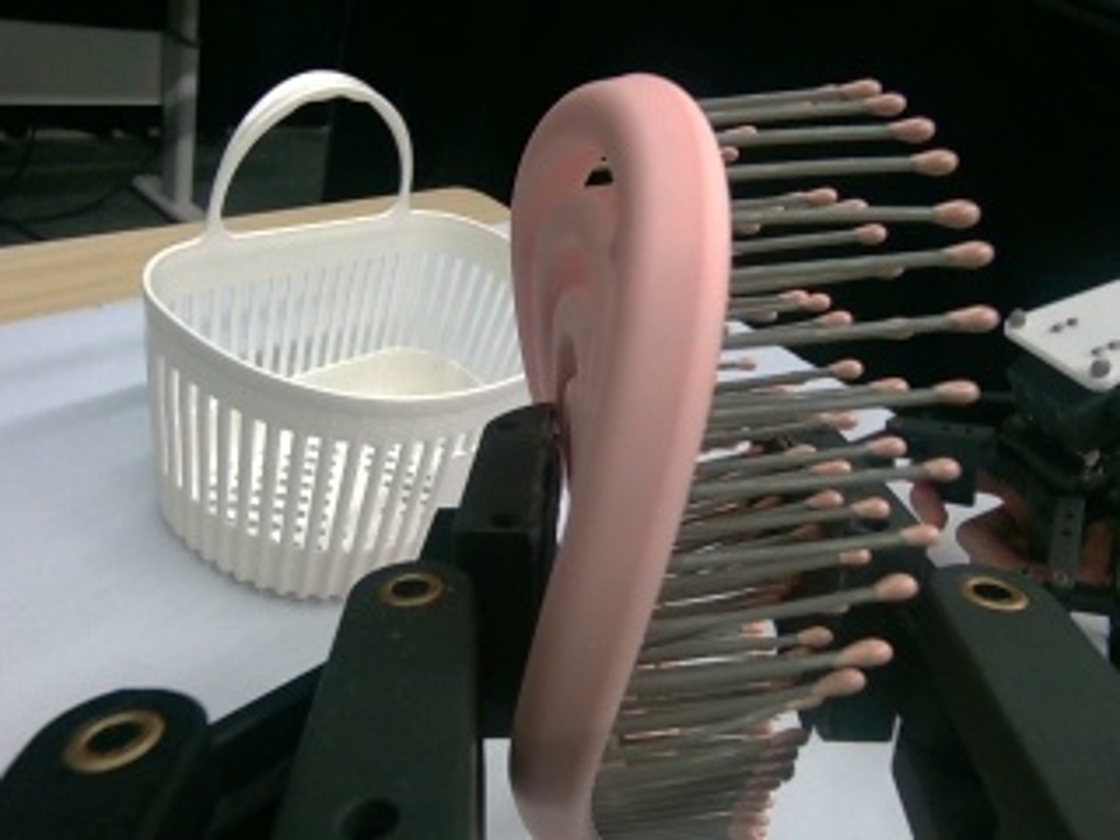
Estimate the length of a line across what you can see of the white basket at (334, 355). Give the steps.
Physical span: about 16.3 cm
Edge pixels: (193, 546), (416, 211)
Span in pixels = sqrt((416 - 193)^2 + (546 - 211)^2) = 402 px
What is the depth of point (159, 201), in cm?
170.7
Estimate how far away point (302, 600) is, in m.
0.279
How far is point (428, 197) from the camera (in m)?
0.649
